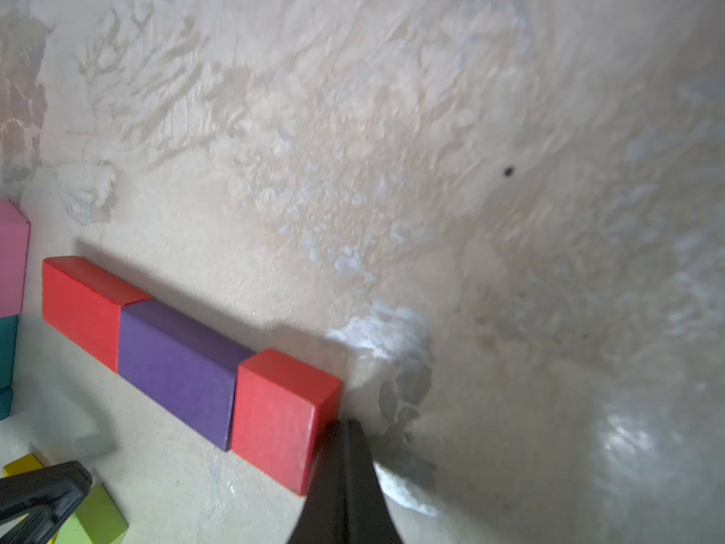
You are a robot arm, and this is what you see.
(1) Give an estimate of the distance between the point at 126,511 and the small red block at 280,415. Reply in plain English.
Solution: My estimate is 0.15 m.
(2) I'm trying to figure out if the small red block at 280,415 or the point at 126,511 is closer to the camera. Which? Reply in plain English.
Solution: The small red block at 280,415, I think.
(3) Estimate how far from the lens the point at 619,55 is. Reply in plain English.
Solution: The depth is 0.06 m.
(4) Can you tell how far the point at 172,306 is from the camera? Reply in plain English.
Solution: Approximately 0.12 m.
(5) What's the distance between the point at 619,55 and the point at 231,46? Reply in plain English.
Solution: It's about 0.11 m.
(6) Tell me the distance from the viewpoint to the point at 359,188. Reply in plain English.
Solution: About 0.09 m.
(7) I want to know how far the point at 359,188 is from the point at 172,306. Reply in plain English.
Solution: roughly 0.09 m
